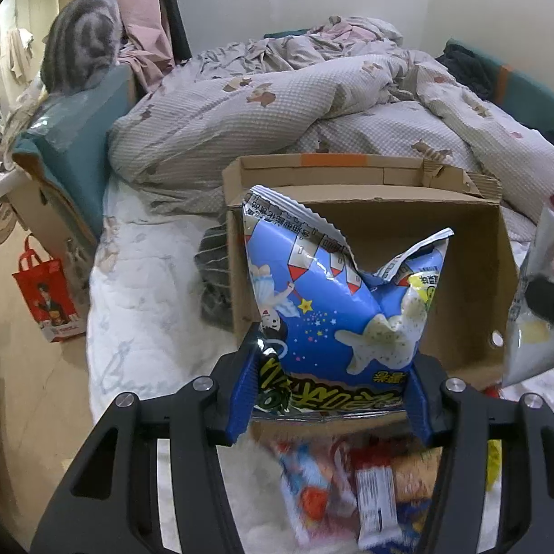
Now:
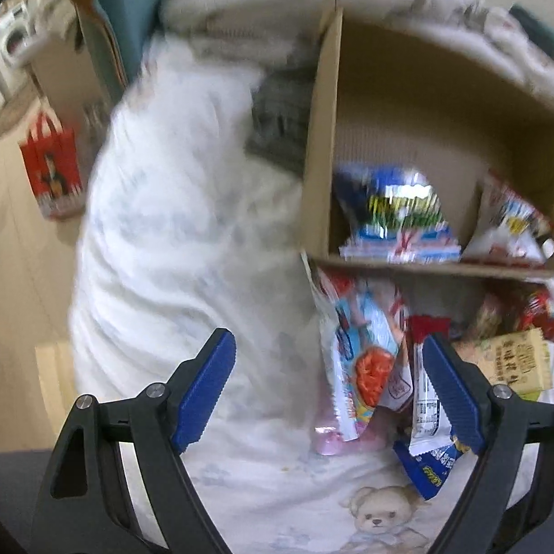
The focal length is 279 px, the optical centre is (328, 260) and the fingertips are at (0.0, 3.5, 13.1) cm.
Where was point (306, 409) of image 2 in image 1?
[285, 517]
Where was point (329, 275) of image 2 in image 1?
[273, 440]
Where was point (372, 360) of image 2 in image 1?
[310, 493]
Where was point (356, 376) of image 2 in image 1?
[302, 503]
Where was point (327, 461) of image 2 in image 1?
[308, 550]
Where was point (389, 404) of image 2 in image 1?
[341, 513]
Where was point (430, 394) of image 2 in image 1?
[370, 505]
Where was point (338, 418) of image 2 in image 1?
[295, 529]
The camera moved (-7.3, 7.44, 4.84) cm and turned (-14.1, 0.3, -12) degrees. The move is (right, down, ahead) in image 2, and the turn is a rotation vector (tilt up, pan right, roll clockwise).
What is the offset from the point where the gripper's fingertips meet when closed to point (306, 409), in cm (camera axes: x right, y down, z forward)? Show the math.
Same point in image 1: (285, 517)
Lens distortion: too large to triangulate
Depth by eye ≈ 18.9 cm
Right of the camera ≈ -1.7 cm
Down from the camera ≈ 11.3 cm
Offset = (right, down, depth) - fingertips = (-1.7, 11.3, 18.9) - (0.0, 3.5, 13.1) = (-1.7, 7.8, 5.8) cm
Would the fingertips close on that exact spot? no
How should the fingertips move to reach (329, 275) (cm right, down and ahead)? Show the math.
Same point in image 1: (273, 440)
Lens distortion: too large to triangulate
Depth by eye ≈ 17.5 cm
Right of the camera = (x - centre x) × depth / focal length = (329 - 328) × 17.5 / 279 = 0.1 cm
Down from the camera = (y - centre y) × depth / focal length = (275 - 260) × 17.5 / 279 = 0.9 cm
Offset = (right, down, depth) - fingertips = (0.1, 0.9, 17.5) - (0.0, 3.5, 13.1) = (0.1, -2.6, 4.4) cm
Would the fingertips close on that exact spot? no
